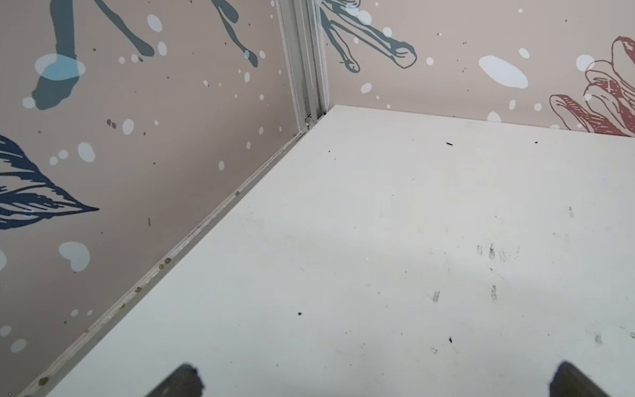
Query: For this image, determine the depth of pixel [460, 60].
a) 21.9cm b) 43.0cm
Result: b)
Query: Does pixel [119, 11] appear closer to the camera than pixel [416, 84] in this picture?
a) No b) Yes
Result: b)
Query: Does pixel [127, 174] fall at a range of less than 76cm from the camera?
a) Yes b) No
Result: a)
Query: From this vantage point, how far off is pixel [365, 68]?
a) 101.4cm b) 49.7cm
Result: b)
